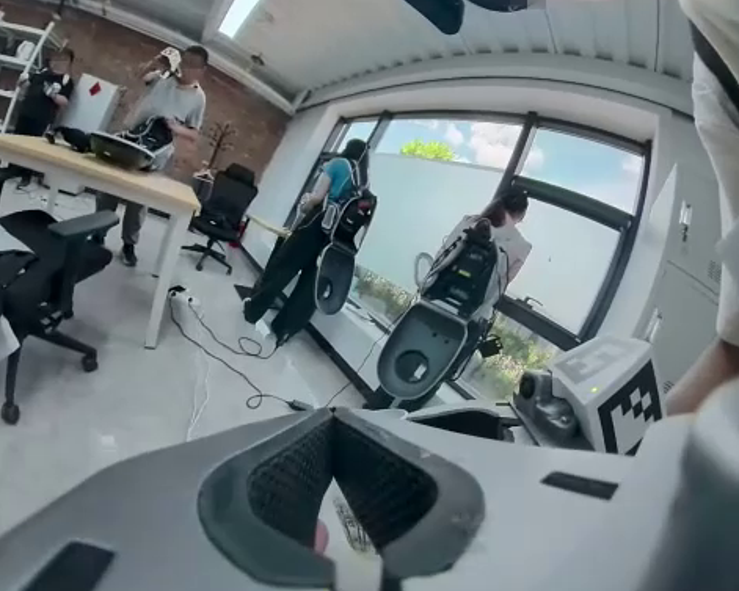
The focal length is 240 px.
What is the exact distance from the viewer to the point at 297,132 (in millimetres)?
3173

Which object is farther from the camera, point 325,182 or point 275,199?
point 275,199

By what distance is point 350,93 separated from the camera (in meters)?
2.496

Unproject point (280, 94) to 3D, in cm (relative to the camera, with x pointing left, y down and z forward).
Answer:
(131.1, -330.2, 298.6)

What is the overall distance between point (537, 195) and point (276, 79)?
396.1 centimetres

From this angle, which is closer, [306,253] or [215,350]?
[215,350]

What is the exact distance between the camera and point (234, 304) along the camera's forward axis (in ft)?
5.754

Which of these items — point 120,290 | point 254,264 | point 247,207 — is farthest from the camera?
point 254,264

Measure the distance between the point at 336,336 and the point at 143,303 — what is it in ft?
4.669

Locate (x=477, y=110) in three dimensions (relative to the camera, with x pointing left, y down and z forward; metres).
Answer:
(-1.080, -1.715, 1.867)

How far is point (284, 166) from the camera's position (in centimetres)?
314.9

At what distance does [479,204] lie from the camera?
1.797 meters

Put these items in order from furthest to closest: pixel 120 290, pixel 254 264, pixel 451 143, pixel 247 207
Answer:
pixel 254 264
pixel 247 207
pixel 451 143
pixel 120 290

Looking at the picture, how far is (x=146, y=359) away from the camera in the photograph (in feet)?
2.537

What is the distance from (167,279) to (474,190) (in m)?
2.177

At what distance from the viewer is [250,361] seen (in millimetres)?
1263

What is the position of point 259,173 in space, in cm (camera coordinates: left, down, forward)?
(179.2, -210.6, 346.3)

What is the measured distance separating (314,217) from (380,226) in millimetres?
987

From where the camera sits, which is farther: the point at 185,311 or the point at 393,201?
the point at 393,201

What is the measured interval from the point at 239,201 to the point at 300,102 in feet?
7.614

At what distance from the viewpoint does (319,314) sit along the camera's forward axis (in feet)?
6.721

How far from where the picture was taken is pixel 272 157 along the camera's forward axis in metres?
3.490

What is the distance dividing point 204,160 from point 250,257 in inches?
67.70
